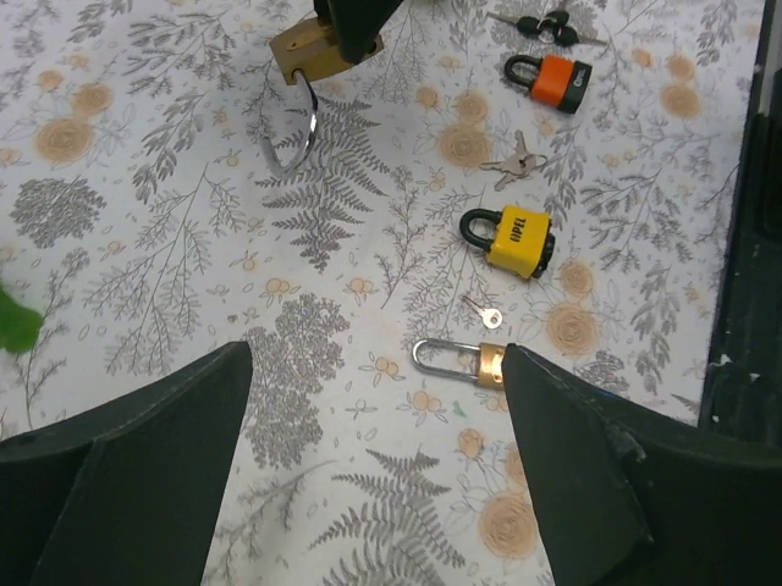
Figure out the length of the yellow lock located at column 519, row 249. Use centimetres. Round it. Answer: 7
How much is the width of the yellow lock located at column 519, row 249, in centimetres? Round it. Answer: 5
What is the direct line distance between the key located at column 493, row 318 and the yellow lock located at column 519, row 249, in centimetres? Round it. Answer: 5
